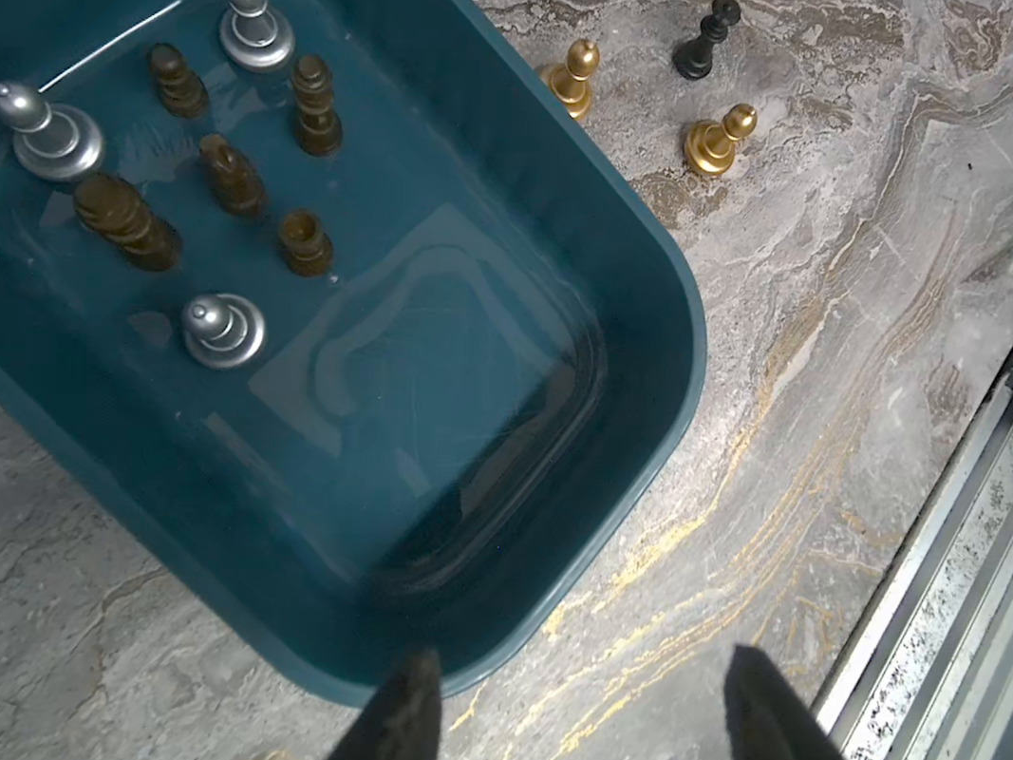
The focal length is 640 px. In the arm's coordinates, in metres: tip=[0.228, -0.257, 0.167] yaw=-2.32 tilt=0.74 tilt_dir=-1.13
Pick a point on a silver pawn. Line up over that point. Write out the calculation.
Silver pawn: pixel (55, 132)
Where the gripper would land: (460, 558)
Offset right in the picture: about -0.135 m
Offset up in the picture: about 0.127 m
Picture right, in the arm's axes = (cos(yaw), sin(yaw)) = (cos(-2.32), sin(-2.32)) = (-0.681, -0.732)
Picture up, in the arm's axes = (-sin(yaw), cos(yaw)) = (0.732, -0.681)
Move = offset right * picture right + offset up * picture up = -0.135 * (-0.681, -0.732) + 0.127 * (0.732, -0.681) = (0.185, 0.012) m
Goal = tip + move = (0.228, -0.257) + (0.185, 0.012) = (0.413, -0.245) m
Distance to move = sqrt(0.185^2 + 0.012^2) = 0.185 m
Already lined up (within 0.02 m)? 0.185 >= 0.02, so no
